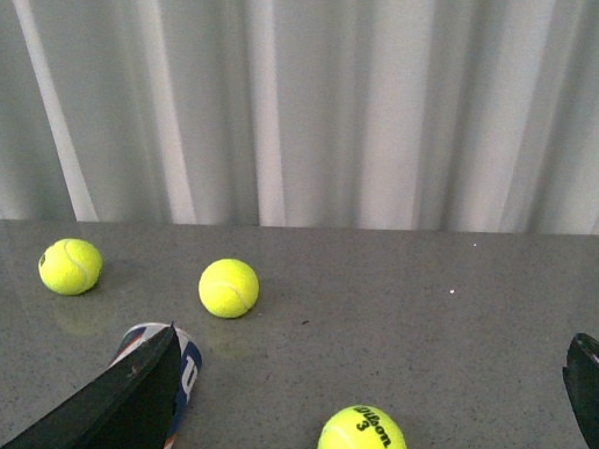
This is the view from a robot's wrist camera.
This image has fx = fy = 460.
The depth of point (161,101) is 64.3 centimeters.
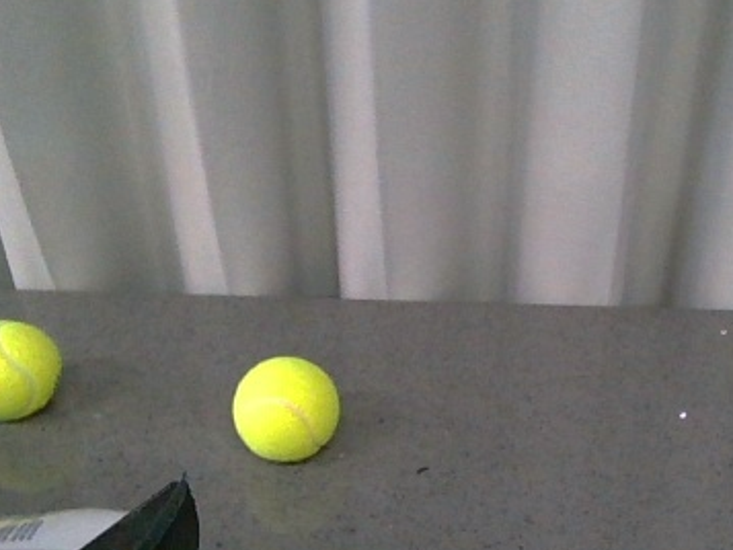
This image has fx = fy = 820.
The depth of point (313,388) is 51.8 centimeters.
